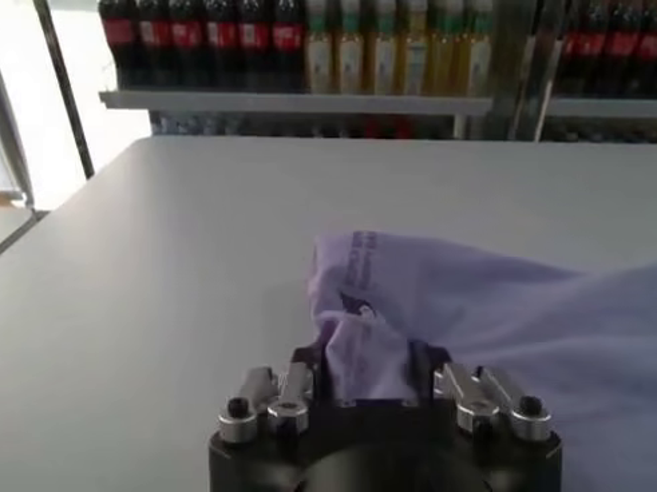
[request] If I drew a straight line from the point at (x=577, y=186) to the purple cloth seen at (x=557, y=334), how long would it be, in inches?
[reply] 9.3
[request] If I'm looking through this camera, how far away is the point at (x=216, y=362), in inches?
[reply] 9.4
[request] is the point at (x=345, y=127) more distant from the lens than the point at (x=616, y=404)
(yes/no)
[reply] Yes.
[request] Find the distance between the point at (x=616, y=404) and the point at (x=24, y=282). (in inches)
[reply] 14.3
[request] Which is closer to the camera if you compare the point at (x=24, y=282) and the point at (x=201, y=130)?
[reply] point at (x=24, y=282)
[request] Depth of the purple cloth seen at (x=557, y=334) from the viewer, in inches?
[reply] 10.2
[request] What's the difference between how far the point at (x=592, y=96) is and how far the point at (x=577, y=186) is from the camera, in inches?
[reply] 23.6
